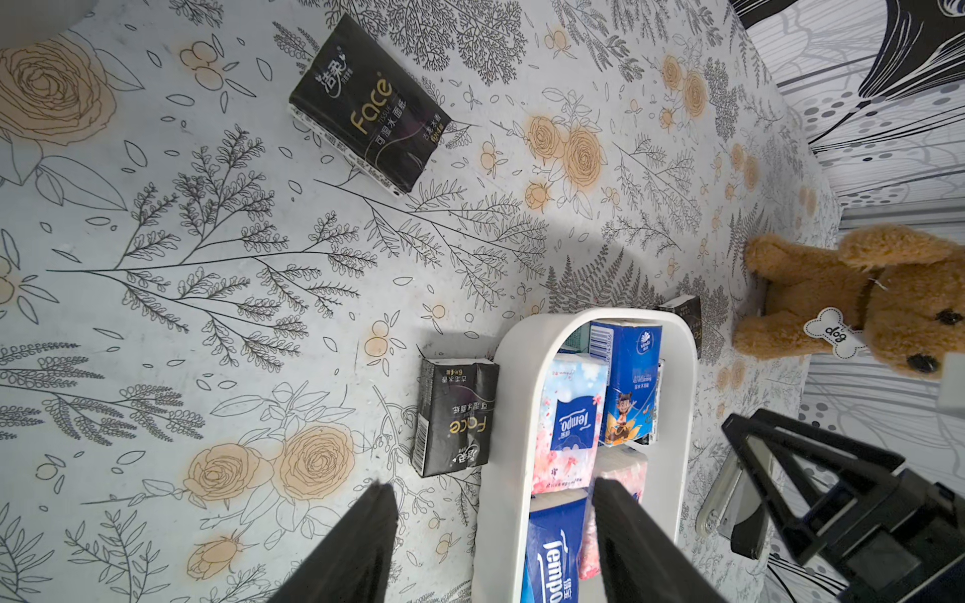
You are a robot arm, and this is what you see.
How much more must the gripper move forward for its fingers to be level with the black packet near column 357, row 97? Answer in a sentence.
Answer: The forward distance from the fingertips along the gripper's pointing direction to the black packet near column 357, row 97 is 119 mm.
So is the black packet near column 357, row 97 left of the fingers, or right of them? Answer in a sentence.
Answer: For alignment with the black packet near column 357, row 97, the direction of travel is left.
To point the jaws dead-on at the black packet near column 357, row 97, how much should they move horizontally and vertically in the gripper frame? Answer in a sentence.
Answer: In the gripper frame, pointing the fingers straight at the black packet near column 357, row 97 calls for a shift of 61 mm left and 97 mm up.
